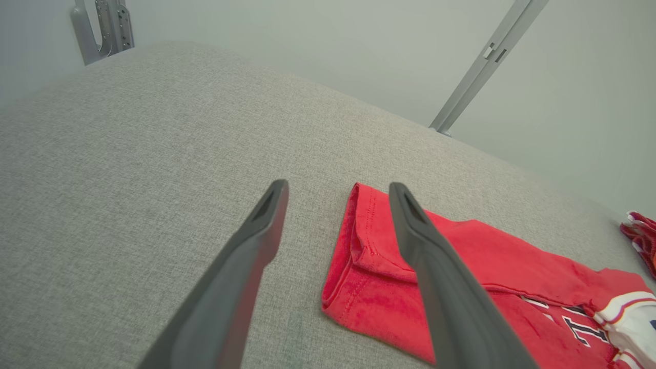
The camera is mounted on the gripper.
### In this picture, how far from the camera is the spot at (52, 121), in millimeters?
~210 millimeters

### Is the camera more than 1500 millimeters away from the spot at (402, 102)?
nope

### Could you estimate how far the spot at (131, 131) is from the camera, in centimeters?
~22.4 centimeters

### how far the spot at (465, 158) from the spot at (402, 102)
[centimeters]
~36.6 centimeters

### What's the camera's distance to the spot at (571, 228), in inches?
~13.8 inches

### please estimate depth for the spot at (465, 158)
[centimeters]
~39.5 centimeters

